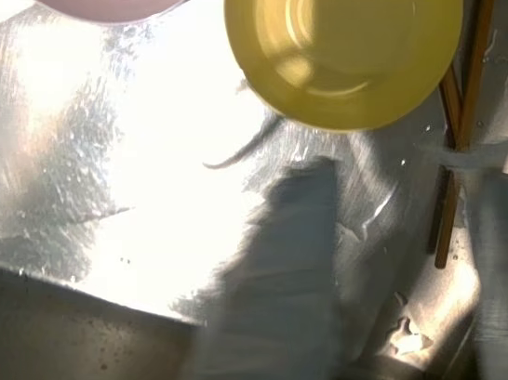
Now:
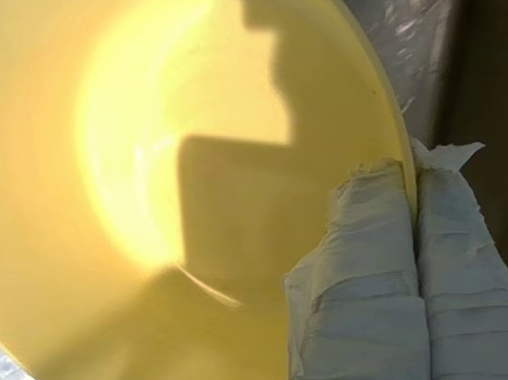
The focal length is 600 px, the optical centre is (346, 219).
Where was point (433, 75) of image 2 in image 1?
out of view
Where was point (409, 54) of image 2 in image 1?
out of view
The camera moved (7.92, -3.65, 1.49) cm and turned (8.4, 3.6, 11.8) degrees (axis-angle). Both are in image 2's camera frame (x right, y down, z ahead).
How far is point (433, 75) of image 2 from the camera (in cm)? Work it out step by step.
In image 1: out of view, so can't triangulate
Estimated depth ≈ 35.5 cm
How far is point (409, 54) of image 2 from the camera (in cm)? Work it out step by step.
In image 1: out of view, so can't triangulate
Estimated depth ≈ 35.4 cm
